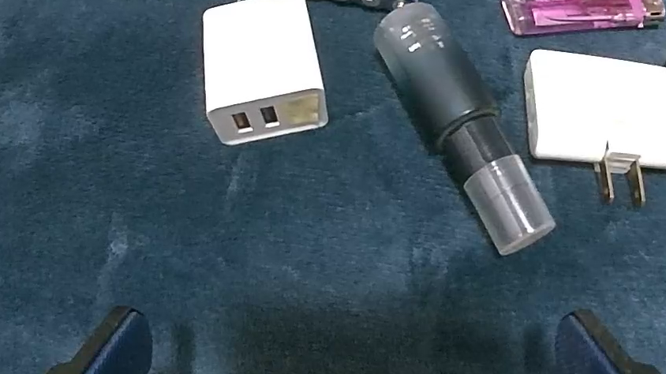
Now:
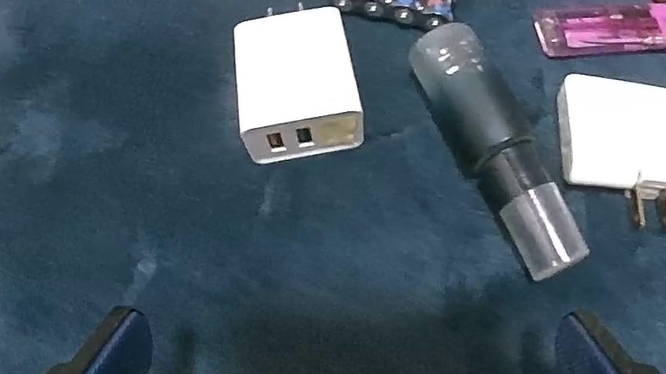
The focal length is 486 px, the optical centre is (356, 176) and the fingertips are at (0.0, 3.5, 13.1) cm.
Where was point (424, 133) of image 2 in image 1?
[390, 112]
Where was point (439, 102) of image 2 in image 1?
[402, 80]
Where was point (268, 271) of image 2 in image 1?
[236, 250]
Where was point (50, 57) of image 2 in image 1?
[33, 49]
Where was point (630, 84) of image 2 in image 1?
[599, 59]
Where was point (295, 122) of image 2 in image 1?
[259, 101]
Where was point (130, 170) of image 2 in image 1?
[106, 155]
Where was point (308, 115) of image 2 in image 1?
[271, 94]
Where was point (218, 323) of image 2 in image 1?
[190, 303]
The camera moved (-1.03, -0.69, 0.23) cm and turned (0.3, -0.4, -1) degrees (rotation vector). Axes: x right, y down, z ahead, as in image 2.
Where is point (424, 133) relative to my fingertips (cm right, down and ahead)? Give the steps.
Match in image 1: (390, 112)
Lens distortion: small
With the camera's turn undone = (390, 112) rotated by (-0.3, 0.4, 1) degrees = (394, 115)
Parallax in x = 394 − 424 = -30 px
Pixels from centre = 394 − 356 = 38 px
Depth = (focal length × move right − pixels from centre × move ahead) / parallax = (486 × (-1.03) − 38 × 0.23) / (-30) = (-500.58 − 8.74) / (-30) = -509.32 / (-30) = 17.0 cm
Right of the camera = (x − centre x) × depth / focal length = (424 − 356) × 17.0 / 486 = 2.4 cm
Down from the camera = (y − centre y) × depth / focal length = (133 − 176) × 17.0 / 486 = -1.5 cm
Offset = (right, down, depth) − fingertips = (2.4, -1.5, 17.0) − (0.0, 3.5, 13.1) = (2.4, -5.0, 3.9) cm
Between the fingers? no
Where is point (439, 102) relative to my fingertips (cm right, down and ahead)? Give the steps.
Match in image 1: (402, 80)
Lens distortion: small
With the camera's turn undone = (402, 80) rotated by (-0.3, 0.4, 1) degrees = (407, 83)
Parallax in x = 407 − 439 = -32 px
Pixels from centre = 407 − 356 = 51 px
Depth = (focal length × move right − pixels from centre × move ahead) / parallax = (486 × (-1.03) − 51 × 0.23) / (-32) = (-500.58 − 11.73) / (-32) = -512.31 / (-32) = 16.0 cm
Right of the camera = (x − centre x) × depth / focal length = (439 − 356) × 16.0 / 486 = 2.7 cm
Down from the camera = (y − centre y) × depth / focal length = (102 − 176) × 16.0 / 486 = -2.4 cm
Offset = (right, down, depth) − fingertips = (2.7, -2.4, 16.0) − (0.0, 3.5, 13.1) = (2.7, -5.9, 2.9) cm
Between the fingers? no
